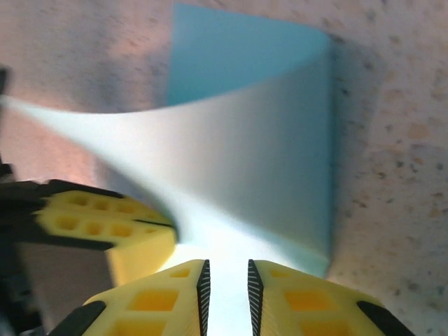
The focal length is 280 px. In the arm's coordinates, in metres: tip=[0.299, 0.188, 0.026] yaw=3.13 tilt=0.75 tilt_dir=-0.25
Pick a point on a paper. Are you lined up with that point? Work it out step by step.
Paper: pixel (235, 157)
Spot straight below the gripper: (265, 246)
Offset right in the image ≈ -0.013 m
Offset up in the image ≈ 0.035 m
Image right, in the arm's axes = (cos(yaw), sin(yaw)) = (cos(3.13), sin(3.13)) = (-1.000, 0.012)
Image up, in the arm's axes = (-sin(yaw), cos(yaw)) = (-0.012, -1.000)
Move = offset right * image right + offset up * image up = -0.013 * (-1.000, 0.012) + 0.035 * (-0.012, -1.000) = (0.013, -0.035) m
New position = tip + move = (0.299, 0.188) + (0.013, -0.035) = (0.312, 0.153) m
Length of the move = sqrt(0.013^2 + (-0.035)^2) = 0.037 m
Lined up (within 0.02 m)? 0.037 >= 0.02, so no
